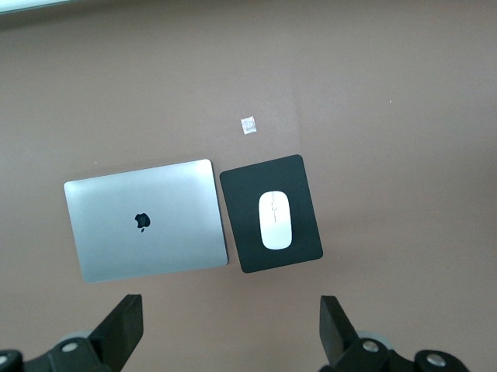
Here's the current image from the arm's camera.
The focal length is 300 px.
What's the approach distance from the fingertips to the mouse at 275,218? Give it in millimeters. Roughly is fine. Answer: 405 mm
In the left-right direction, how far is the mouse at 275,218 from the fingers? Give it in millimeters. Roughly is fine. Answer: Right by 56 mm
